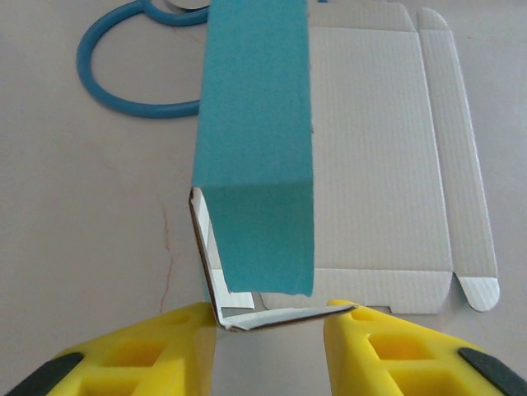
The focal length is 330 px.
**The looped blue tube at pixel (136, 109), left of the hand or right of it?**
left

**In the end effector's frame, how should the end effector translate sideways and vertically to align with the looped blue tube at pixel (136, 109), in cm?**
9.3 centimetres to the left; 3.0 centimetres up

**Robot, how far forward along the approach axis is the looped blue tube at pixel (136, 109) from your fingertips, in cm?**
approximately 16.2 centimetres

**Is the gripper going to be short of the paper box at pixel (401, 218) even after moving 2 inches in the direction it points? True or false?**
true

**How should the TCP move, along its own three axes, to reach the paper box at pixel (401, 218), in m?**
0.089 metres to the right; 0.033 metres down; 0.119 metres forward

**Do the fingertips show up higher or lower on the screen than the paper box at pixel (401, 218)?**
lower

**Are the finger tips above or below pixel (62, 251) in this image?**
below

